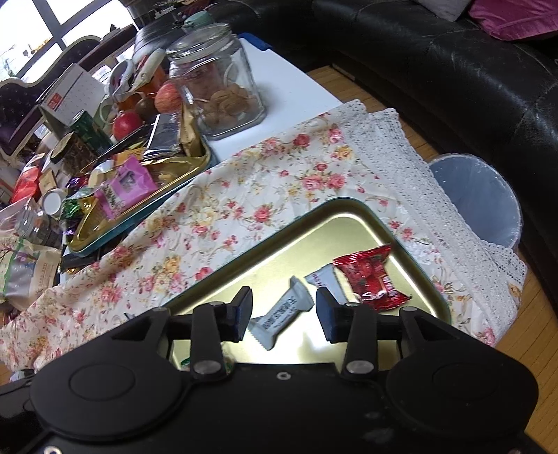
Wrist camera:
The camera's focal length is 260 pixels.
Taking depth into account, the surface at (223, 68) and the surface at (172, 199) are 21 centimetres apart.
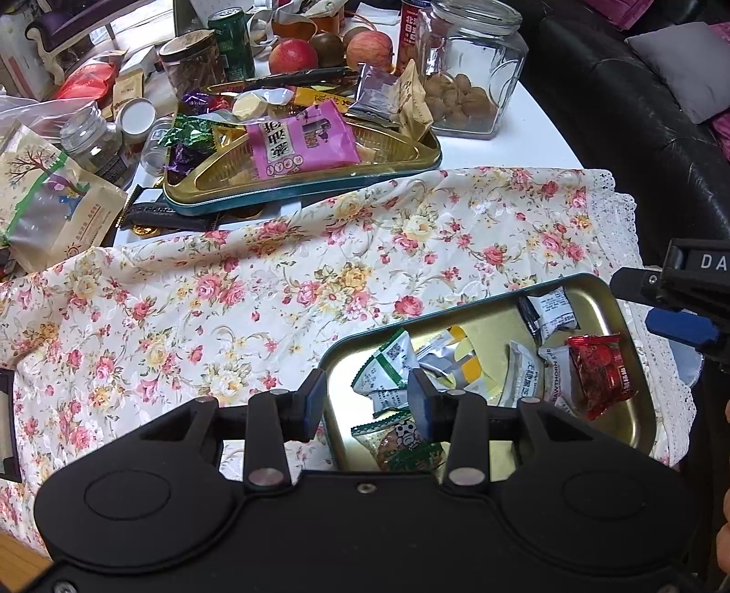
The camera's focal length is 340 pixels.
Taking depth into account, the surface at (256, 137) and the surface at (460, 51) are 24 centimetres apart.
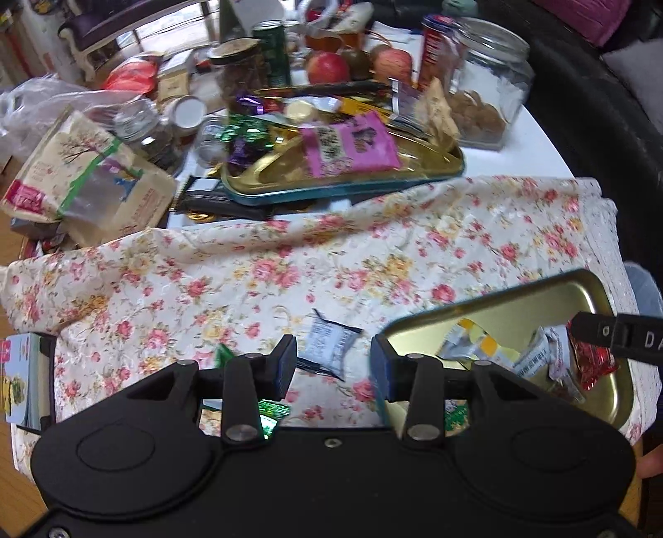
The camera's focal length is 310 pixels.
Taking depth into account, the surface at (372, 412) and the surface at (189, 191) are 33 centimetres apart.
